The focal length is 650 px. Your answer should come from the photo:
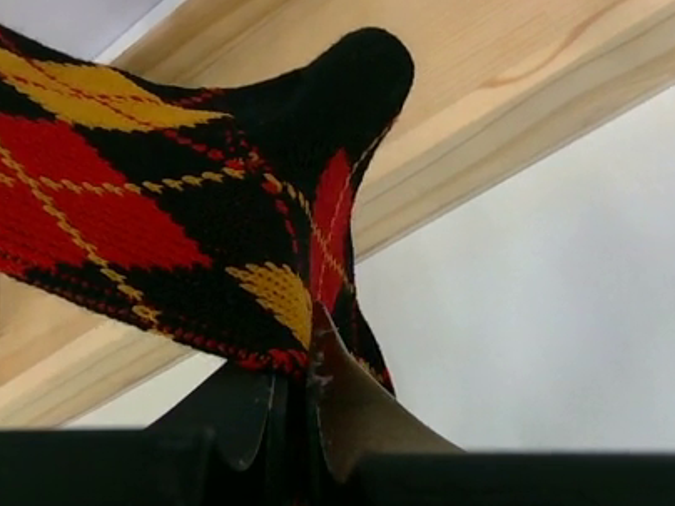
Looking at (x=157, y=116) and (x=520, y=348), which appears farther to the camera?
(x=520, y=348)

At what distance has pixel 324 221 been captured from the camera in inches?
4.95

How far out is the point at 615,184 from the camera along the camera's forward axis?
0.300 meters

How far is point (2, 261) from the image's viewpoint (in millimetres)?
83

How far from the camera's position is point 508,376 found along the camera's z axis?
11.49 inches

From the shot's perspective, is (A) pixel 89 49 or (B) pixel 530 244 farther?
(A) pixel 89 49

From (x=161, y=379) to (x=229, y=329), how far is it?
0.324m

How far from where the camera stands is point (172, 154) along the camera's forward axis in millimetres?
111

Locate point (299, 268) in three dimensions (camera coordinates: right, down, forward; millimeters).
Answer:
(-7, 3, 112)

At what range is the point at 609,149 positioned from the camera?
308mm

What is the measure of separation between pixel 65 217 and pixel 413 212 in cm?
25.4

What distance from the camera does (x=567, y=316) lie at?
0.948ft

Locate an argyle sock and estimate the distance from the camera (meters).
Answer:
(49, 186), 0.093 meters

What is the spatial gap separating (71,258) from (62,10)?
1.966 ft

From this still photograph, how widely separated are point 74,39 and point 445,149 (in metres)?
0.472

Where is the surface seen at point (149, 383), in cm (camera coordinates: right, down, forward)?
(-11.8, 8.2, 40.4)

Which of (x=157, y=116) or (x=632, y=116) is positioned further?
(x=632, y=116)

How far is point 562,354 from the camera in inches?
11.18
